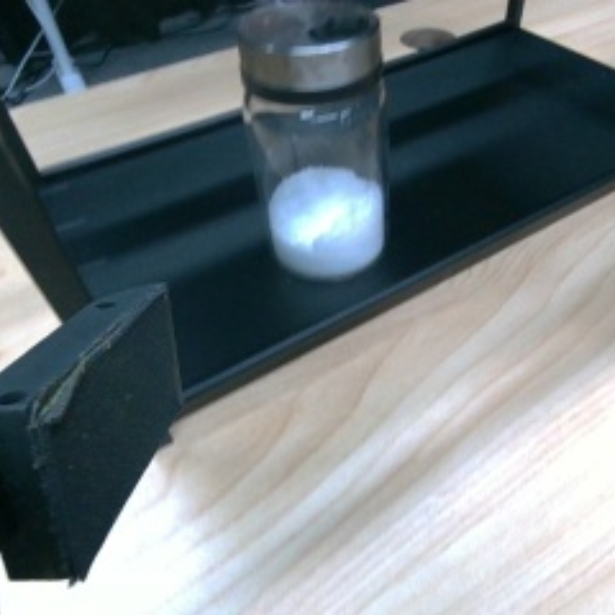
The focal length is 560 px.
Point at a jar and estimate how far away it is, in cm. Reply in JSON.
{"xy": [306, 42], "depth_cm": 18.8}
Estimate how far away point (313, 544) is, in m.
0.19
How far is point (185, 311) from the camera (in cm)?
25.2
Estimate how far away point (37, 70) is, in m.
2.03
